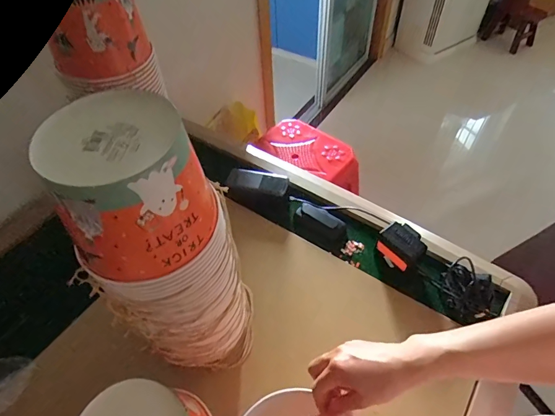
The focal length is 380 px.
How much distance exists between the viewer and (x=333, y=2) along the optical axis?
2.02 meters

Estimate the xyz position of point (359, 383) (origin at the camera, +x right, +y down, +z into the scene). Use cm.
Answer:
(8.7, 18.5, 39.8)

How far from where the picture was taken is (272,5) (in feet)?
7.86

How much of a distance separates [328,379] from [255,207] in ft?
1.42

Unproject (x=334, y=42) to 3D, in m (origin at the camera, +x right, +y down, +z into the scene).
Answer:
(0.331, -0.959, 2.185)

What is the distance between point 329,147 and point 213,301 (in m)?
0.77

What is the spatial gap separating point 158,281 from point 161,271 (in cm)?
2.1

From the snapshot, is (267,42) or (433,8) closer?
(267,42)

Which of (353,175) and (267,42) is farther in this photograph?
(267,42)

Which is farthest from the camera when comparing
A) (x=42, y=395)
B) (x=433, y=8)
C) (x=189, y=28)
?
(x=433, y=8)

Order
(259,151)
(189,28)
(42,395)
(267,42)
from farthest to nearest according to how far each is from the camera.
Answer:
(267,42)
(189,28)
(259,151)
(42,395)

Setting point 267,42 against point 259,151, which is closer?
point 259,151

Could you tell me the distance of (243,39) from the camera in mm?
1332

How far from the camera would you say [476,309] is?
1.966 feet

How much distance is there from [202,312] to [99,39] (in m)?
0.42

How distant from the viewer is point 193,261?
0.41m

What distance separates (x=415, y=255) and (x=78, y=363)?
589 millimetres

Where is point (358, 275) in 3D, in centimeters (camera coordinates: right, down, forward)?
(15.0, 12.5, 70.2)

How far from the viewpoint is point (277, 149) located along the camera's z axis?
116.4 cm

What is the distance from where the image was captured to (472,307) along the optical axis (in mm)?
603

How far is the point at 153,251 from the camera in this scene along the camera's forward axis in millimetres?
361

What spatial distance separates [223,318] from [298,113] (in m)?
1.86

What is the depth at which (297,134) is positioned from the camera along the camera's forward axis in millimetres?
1200
